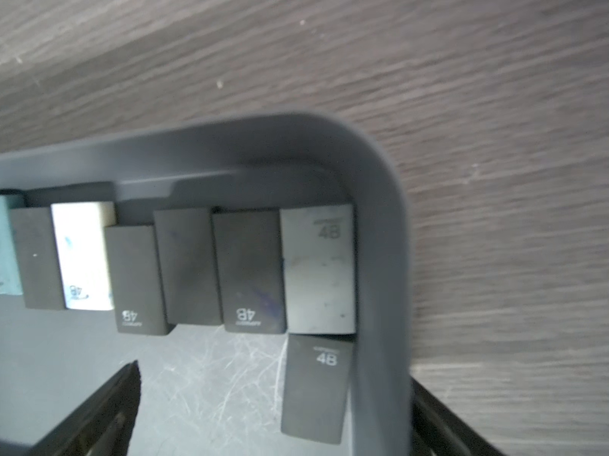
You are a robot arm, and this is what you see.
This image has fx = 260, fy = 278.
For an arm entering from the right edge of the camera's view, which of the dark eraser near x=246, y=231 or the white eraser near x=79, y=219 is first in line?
the dark eraser
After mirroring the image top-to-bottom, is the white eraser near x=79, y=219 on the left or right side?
left
